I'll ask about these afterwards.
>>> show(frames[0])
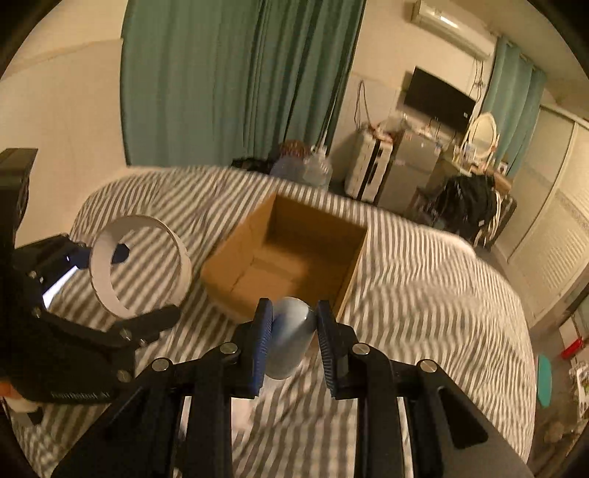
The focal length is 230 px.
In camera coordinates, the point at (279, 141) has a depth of 2242 millimeters.
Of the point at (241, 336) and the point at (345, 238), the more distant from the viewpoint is the point at (345, 238).
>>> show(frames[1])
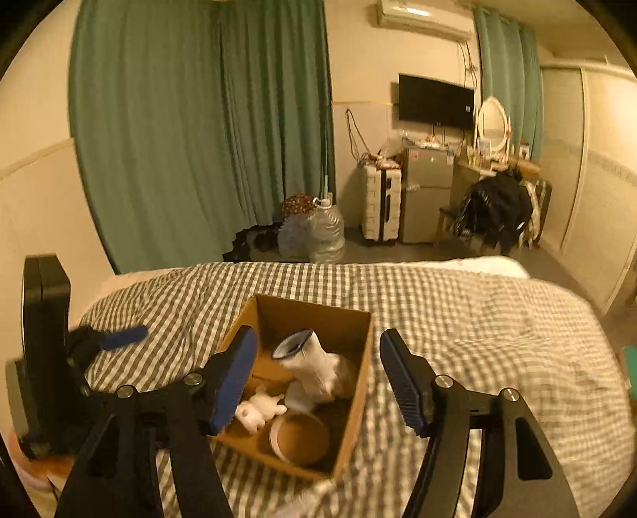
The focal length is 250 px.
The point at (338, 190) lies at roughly 2214 millimeters from the camera.
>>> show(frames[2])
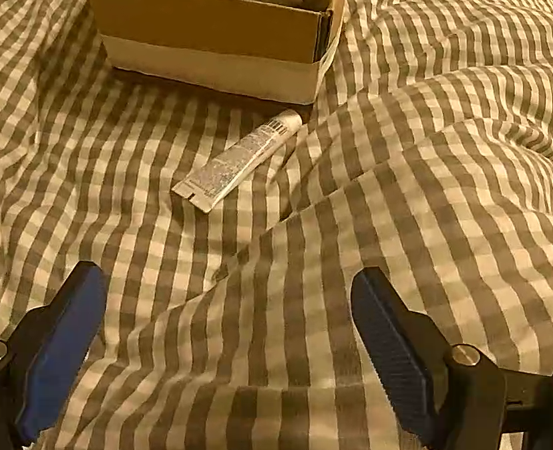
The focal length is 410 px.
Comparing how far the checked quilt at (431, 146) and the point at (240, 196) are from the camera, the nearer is the checked quilt at (431, 146).
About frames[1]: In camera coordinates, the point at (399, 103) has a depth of 1724 millimeters.
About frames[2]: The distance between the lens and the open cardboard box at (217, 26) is 250 millimeters.
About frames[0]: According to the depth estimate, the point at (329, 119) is 2004 millimeters from the camera.
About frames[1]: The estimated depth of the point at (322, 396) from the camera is 299 millimeters.
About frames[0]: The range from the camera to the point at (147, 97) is 713 millimeters.
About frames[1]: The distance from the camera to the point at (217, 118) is 1718 millimeters.
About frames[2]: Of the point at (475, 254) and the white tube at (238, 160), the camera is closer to the point at (475, 254).
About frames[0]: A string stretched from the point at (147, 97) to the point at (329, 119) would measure 1755 millimeters.
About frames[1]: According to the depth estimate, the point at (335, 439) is 271 millimeters from the camera.
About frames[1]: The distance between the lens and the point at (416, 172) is 1691 millimeters.
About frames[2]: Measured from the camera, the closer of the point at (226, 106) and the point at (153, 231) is the point at (153, 231).
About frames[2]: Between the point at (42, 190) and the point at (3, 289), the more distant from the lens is the point at (42, 190).
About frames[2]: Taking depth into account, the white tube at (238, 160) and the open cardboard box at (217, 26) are 94 millimeters apart.
